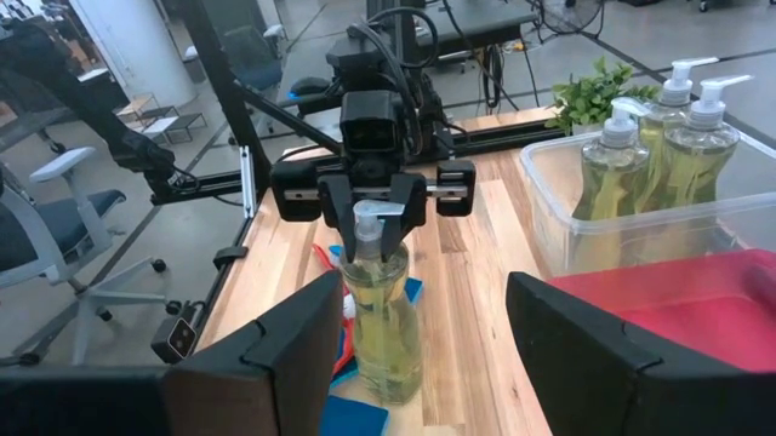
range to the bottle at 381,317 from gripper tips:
0.253 metres
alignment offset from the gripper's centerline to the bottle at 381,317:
left: 0.017 metres, down: 0.151 metres
